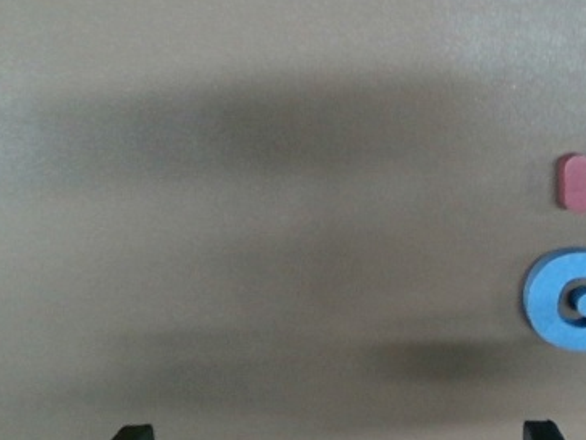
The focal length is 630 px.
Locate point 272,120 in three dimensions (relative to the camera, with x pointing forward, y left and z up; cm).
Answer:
(19.7, 0.6, 3.1)

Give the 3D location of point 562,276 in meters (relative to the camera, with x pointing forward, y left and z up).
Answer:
(0.181, -0.082, -0.017)

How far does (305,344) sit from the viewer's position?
0.209 metres

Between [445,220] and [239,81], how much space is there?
7.7 cm

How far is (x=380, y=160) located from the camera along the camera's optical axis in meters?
0.192

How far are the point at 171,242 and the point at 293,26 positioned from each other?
3.15 inches

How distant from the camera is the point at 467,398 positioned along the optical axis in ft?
0.659

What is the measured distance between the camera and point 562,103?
177 millimetres

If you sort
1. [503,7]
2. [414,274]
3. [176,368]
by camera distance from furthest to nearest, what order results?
[176,368]
[414,274]
[503,7]

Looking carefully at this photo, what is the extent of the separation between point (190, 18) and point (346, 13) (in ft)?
0.158

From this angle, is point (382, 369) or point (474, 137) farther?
point (382, 369)

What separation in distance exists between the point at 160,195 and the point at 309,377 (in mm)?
77

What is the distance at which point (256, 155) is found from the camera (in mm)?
200

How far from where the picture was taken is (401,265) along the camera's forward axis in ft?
0.646

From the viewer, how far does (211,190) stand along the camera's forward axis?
0.205m

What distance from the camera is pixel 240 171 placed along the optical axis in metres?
0.202

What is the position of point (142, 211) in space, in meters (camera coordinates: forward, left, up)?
(0.211, 0.048, 0.003)

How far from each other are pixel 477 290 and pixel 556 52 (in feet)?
0.253

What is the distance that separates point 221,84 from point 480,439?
14.3cm

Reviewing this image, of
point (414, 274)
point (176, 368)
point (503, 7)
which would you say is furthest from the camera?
point (176, 368)

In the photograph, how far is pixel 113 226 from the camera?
21.5cm

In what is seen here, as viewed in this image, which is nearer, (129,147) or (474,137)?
(474,137)

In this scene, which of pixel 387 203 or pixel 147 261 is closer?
pixel 387 203
